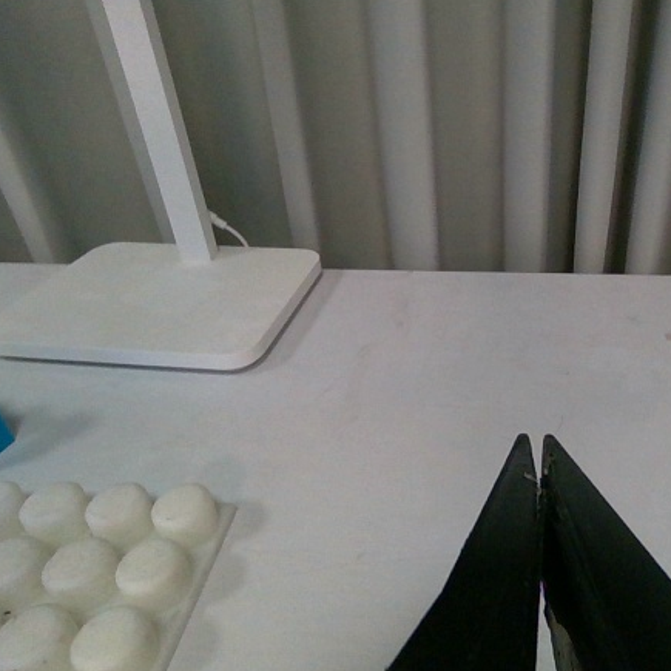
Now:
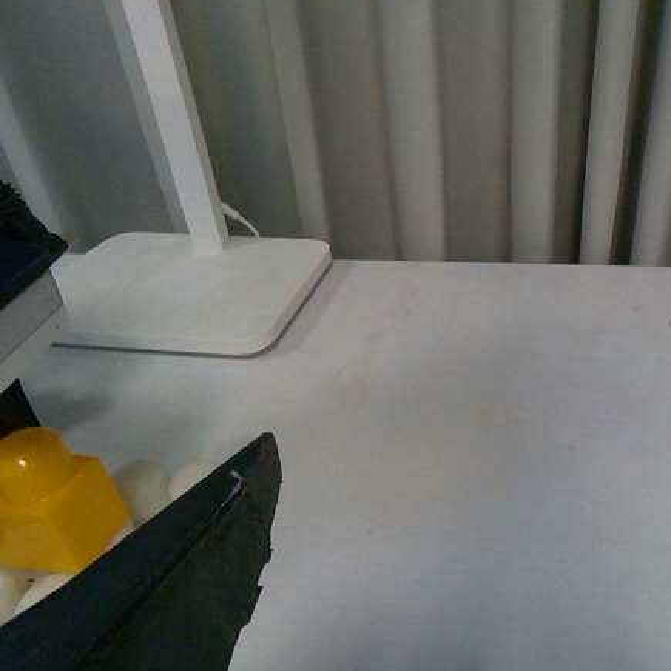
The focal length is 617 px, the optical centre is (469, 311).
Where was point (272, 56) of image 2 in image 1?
[259, 62]
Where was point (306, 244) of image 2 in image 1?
[295, 254]
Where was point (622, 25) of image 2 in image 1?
[615, 31]
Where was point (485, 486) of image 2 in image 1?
[477, 507]
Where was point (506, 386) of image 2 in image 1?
[499, 401]
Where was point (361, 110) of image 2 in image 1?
[351, 117]
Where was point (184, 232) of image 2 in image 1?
[170, 241]
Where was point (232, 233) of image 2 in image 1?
[219, 243]
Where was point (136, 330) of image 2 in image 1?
[121, 345]
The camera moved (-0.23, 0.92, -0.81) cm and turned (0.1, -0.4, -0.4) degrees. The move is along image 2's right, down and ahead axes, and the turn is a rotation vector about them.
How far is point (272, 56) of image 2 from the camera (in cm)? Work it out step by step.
Same point in image 1: (259, 62)
Lens distortion: small
Without the rotation = (259, 62) rotated by (-0.1, 0.4, 0.4) degrees = (266, 62)
Shift in x = 266 - 272 = -6 px, too small to triangulate
Estimated depth: about 52.4 cm
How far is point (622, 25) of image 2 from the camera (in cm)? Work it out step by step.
Same point in image 1: (615, 31)
Lens distortion: small
Without the rotation = (615, 31) rotated by (-0.1, 0.4, 0.4) degrees = (621, 33)
Shift in y = 33 - 25 = 8 px, too small to triangulate
Estimated depth: about 45.8 cm
